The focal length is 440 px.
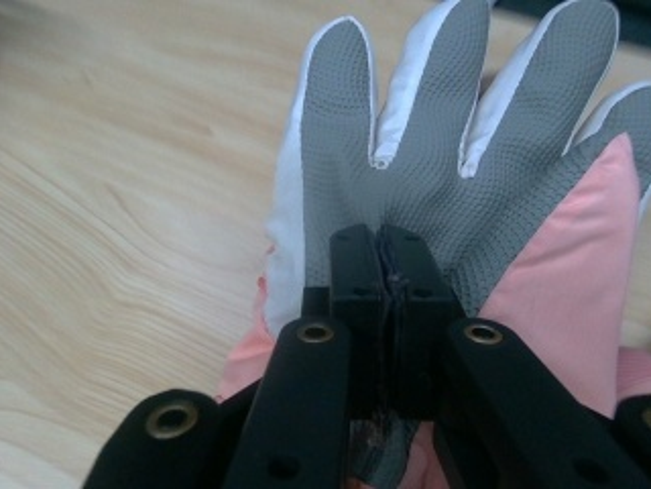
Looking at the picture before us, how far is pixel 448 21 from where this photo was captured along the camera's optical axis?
0.483 feet

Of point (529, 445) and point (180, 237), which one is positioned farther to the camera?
point (180, 237)

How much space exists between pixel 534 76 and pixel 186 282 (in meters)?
0.159

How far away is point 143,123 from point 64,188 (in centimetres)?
5.7

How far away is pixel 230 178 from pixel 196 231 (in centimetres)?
3.6

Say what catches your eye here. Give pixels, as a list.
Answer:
- pink cuff (566, 304)

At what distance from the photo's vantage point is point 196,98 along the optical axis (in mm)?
266

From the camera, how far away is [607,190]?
12.1cm

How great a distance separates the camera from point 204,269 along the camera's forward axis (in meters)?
0.204

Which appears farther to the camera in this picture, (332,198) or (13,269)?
(13,269)

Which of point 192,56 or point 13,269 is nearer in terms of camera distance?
point 13,269

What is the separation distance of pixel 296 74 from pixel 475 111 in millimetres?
156

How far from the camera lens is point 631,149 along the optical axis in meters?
0.128

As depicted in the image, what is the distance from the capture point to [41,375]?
0.588ft

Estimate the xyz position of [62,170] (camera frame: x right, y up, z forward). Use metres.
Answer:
(-0.141, 0.040, 0.237)

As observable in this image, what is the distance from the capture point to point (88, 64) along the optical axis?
28.5cm

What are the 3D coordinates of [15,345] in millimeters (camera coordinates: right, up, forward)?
(-131, -43, 186)

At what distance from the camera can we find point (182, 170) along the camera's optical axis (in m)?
0.236
